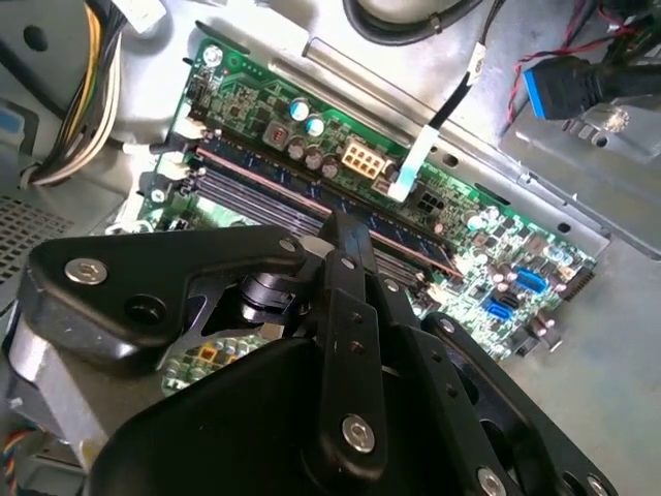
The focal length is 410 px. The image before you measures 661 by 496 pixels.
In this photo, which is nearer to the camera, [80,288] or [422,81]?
[80,288]

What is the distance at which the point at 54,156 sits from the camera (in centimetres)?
18.0

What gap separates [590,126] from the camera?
0.153 m

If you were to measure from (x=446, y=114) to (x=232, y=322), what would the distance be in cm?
14.0

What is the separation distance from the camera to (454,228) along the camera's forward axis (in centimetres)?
22.3

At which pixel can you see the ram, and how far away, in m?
[408,245], 0.193 m

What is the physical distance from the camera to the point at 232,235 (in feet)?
0.336

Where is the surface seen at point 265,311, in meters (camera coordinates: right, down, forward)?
(-0.017, 0.017, 0.108)

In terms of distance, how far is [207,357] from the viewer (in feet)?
0.825

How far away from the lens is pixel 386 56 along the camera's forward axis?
0.632 ft

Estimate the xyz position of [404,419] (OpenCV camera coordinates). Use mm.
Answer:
(14, 33, 78)

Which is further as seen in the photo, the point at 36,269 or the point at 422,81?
the point at 422,81

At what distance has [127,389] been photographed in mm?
65

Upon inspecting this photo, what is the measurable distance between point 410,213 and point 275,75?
0.095m

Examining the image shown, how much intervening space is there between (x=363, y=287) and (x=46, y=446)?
222 mm

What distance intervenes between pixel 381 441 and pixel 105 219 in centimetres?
17.6

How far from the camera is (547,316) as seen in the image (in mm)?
248

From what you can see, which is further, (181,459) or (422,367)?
(422,367)
